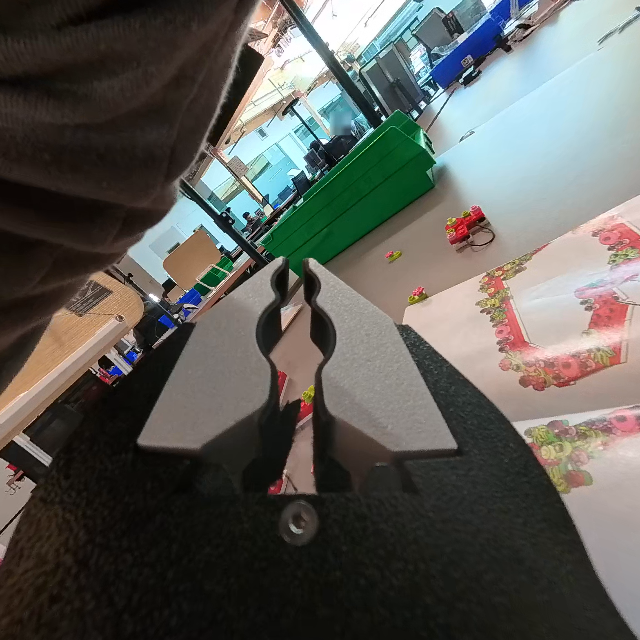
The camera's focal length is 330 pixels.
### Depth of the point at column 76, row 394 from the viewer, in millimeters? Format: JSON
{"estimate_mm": 2784}

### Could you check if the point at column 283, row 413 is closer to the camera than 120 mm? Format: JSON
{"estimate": false}

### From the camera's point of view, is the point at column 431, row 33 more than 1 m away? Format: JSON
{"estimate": true}

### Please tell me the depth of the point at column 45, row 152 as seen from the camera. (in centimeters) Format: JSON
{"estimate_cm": 6.4}

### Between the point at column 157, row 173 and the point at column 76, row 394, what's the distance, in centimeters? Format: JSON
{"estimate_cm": 350.0}

